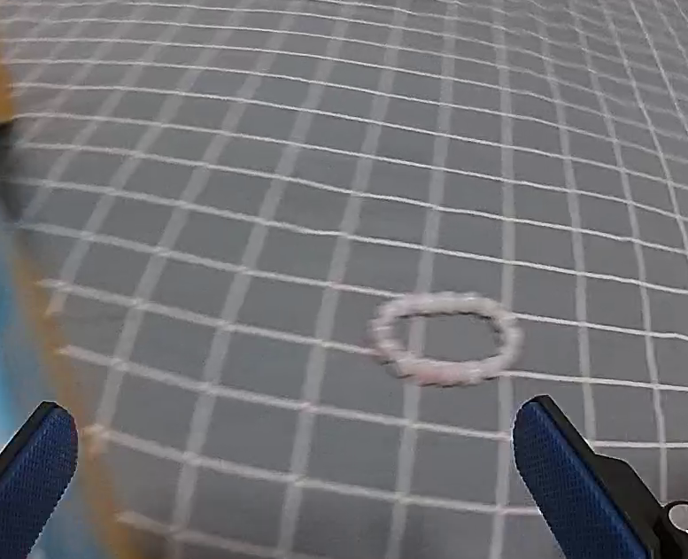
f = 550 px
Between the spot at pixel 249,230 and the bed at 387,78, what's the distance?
19.2 cm
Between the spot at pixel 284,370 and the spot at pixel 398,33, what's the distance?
34.1 cm
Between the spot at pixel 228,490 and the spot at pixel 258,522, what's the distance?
2.1 cm
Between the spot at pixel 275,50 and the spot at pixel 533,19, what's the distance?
28.6 cm
